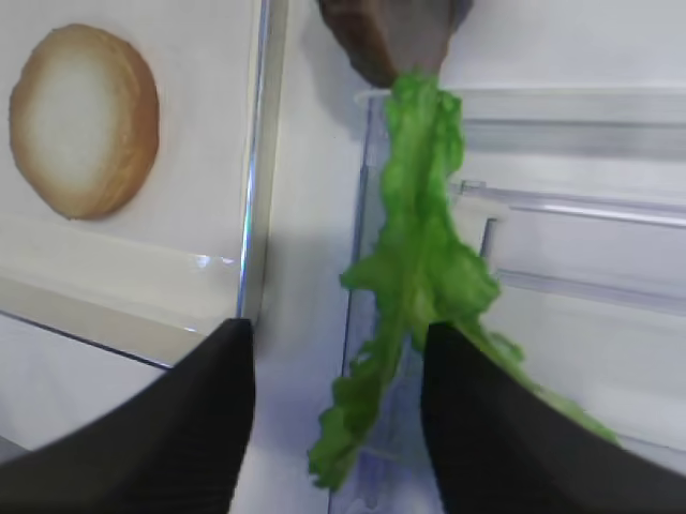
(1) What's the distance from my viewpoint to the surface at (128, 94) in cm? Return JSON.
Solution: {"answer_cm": 24.4}
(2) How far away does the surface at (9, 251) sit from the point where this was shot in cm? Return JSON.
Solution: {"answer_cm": 32.2}
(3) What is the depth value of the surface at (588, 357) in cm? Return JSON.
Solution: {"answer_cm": 18.0}
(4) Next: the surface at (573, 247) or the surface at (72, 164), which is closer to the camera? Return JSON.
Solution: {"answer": "surface at (573, 247)"}
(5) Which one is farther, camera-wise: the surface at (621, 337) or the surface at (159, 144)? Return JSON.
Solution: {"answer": "surface at (159, 144)"}
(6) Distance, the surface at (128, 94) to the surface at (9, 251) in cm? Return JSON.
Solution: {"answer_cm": 15.0}
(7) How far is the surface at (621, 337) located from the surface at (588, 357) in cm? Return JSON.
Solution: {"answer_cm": 1.2}
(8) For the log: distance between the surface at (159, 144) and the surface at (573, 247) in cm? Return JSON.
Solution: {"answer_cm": 19.4}
